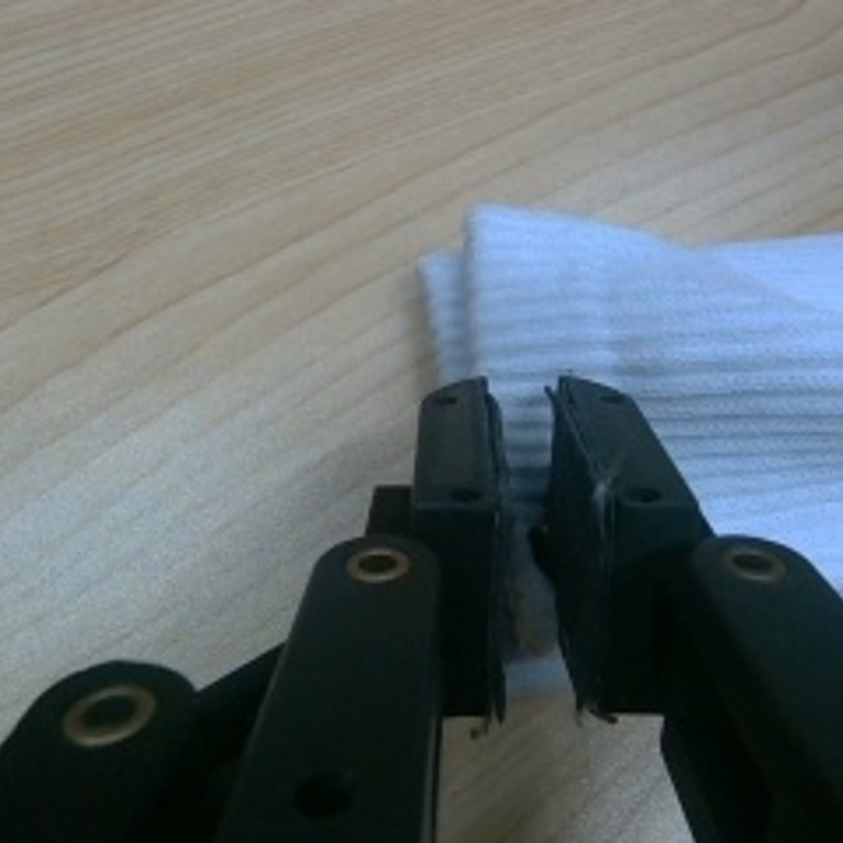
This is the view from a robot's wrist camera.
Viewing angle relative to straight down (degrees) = 24
